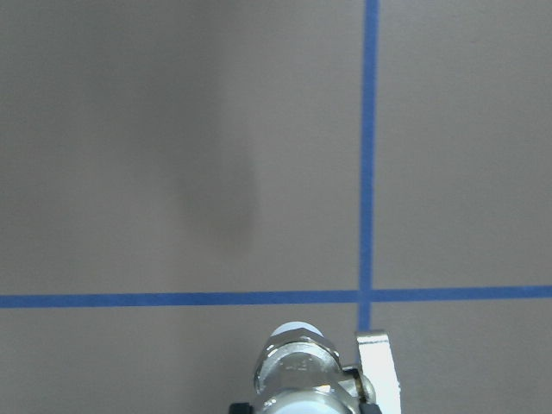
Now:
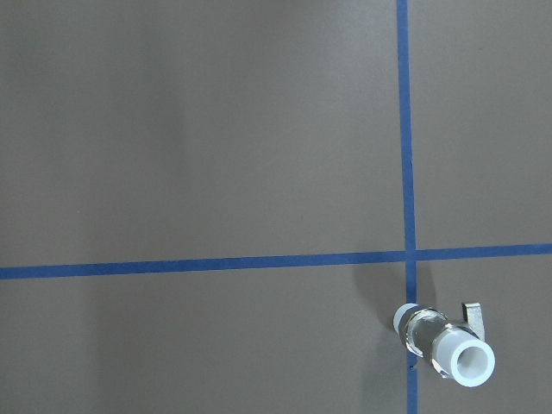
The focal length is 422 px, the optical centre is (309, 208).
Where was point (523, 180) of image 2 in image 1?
[480, 178]
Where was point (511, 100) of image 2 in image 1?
[468, 73]
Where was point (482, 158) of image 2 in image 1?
[427, 149]
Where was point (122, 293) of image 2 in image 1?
out of view
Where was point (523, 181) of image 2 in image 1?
[480, 179]
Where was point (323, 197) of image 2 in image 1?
[221, 200]
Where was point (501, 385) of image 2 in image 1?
out of view
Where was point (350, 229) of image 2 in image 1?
[256, 239]
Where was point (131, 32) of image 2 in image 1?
out of view
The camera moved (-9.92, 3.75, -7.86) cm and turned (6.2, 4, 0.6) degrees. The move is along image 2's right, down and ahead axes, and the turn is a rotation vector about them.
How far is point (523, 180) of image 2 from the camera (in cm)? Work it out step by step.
Same point in image 1: (480, 178)
Lens distortion: small
Without the rotation = (480, 178) rotated by (-6.2, -4, -0.6) degrees = (446, 222)
Parallax in x = 446 - 523 = -77 px
Pixels from centre = 446 - 309 = 137 px
Depth = (focal length · move right - pixels from centre · move ahead) / parallax = (422 · (-9.92) - 137 · (-7.86)) / (-77) = (-4186.24 - (-1076.82)) / (-77) = -3109.42 / (-77) = 40.4 cm
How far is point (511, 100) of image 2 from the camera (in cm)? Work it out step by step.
Same point in image 1: (468, 73)
Lens distortion: small
Without the rotation = (468, 73) rotated by (-6.2, -4, -0.6) degrees = (430, 123)
Parallax in x = 430 - 511 = -81 px
Pixels from centre = 430 - 309 = 121 px
Depth = (focal length · move right - pixels from centre · move ahead) / parallax = (422 · (-9.92) - 121 · (-7.86)) / (-81) = (-4186.24 - (-951.06)) / (-81) = -3235.18 / (-81) = 39.9 cm
